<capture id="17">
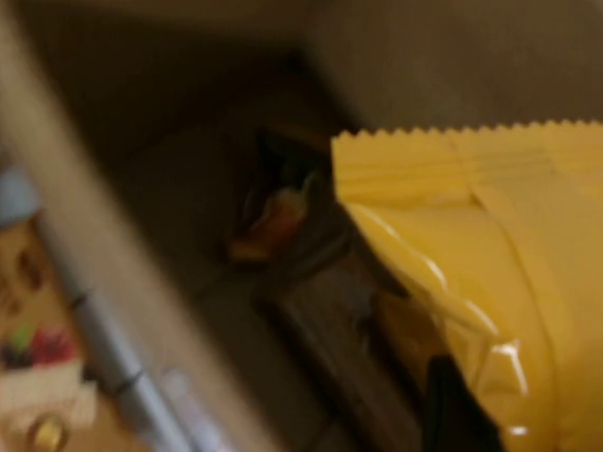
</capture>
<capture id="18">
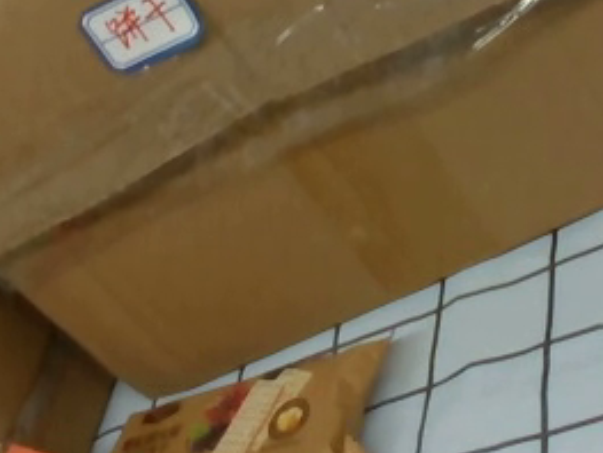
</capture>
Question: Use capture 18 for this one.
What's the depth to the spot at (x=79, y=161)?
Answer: Roughly 19.5 inches.

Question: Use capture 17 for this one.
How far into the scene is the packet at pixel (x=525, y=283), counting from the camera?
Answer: Roughly 3.9 inches.

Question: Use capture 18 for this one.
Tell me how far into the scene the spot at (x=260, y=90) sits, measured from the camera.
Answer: Roughly 18.3 inches.

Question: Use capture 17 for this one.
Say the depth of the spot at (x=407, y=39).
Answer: Roughly 12.0 inches.

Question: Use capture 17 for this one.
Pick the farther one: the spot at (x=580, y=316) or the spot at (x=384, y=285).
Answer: The spot at (x=384, y=285).

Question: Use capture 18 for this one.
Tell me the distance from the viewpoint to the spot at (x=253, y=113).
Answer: Roughly 18.7 inches.

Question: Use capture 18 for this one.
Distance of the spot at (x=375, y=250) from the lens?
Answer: Roughly 20.5 inches.

